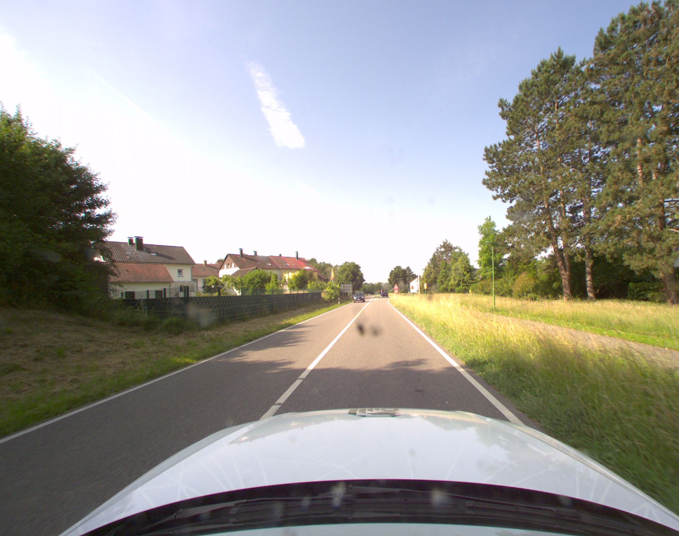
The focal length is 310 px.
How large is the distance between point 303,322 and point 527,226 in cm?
2079

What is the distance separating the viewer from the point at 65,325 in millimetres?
10583

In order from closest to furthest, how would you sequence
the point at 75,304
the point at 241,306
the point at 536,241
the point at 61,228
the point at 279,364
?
1. the point at 279,364
2. the point at 75,304
3. the point at 61,228
4. the point at 241,306
5. the point at 536,241

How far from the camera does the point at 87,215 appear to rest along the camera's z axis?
14495 mm

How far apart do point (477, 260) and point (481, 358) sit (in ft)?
246

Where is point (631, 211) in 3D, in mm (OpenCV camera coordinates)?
(17720, -3377, 17440)

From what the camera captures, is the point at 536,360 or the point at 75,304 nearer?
the point at 536,360

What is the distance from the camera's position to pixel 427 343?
8938mm

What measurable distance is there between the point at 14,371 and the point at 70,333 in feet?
10.1

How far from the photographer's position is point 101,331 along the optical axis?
445 inches

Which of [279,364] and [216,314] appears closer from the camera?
[279,364]

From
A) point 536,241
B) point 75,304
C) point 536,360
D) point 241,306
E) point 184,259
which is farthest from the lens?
point 184,259

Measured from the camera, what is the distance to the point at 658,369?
2.86 metres

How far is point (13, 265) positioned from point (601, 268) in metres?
38.8

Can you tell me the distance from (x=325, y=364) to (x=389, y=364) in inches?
55.9

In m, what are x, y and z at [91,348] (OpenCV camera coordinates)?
(-6.92, 2.30, 9.40)

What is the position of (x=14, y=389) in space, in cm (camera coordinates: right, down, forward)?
(-578, 218, 607)

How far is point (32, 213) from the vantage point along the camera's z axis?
10.6 metres

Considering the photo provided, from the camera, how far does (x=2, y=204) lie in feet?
34.5

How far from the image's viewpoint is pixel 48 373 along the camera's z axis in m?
6.98

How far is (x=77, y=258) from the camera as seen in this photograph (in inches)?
522

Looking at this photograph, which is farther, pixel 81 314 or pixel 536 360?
pixel 81 314

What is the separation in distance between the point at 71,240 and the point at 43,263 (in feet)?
7.39
